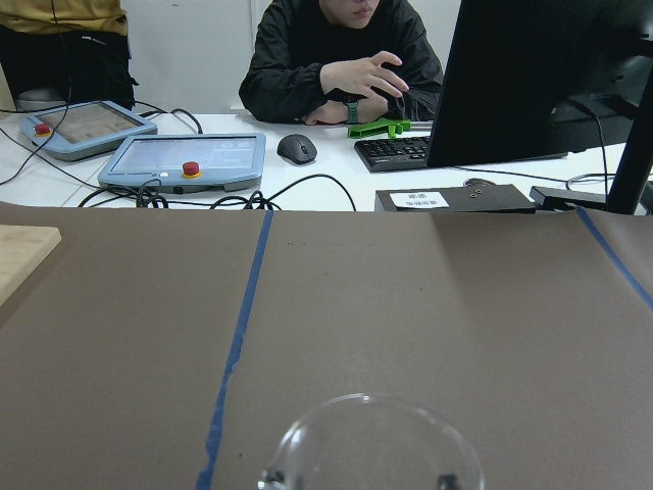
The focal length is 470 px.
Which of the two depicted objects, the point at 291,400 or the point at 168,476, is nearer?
the point at 168,476

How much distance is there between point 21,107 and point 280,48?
2.903ft

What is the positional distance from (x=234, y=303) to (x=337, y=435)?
17.3 centimetres

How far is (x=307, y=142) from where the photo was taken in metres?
0.999

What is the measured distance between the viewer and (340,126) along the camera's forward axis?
1.171 metres

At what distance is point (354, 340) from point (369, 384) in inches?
1.97

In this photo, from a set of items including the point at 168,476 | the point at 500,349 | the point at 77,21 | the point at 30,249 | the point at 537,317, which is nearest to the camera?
the point at 168,476

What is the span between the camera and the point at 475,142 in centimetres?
64.0

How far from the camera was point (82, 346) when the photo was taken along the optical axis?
0.408m

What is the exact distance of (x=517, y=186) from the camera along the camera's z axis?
911 millimetres

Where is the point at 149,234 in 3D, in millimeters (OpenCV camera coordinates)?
(-211, -11, 559)

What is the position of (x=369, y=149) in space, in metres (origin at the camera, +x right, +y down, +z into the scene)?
(0.090, -0.201, 1.008)

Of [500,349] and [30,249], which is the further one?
[30,249]

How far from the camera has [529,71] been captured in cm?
59.3

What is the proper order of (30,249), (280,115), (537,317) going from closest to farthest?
1. (537,317)
2. (30,249)
3. (280,115)

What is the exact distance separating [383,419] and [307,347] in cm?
9.3

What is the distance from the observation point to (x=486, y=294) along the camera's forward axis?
47.7 cm

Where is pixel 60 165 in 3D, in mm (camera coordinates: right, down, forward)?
(-547, -159, 965)

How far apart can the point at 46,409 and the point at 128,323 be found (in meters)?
0.100

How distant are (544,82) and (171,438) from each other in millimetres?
592

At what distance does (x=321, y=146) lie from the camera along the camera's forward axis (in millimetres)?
1059

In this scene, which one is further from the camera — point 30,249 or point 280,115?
point 280,115

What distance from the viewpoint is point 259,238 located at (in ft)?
1.826
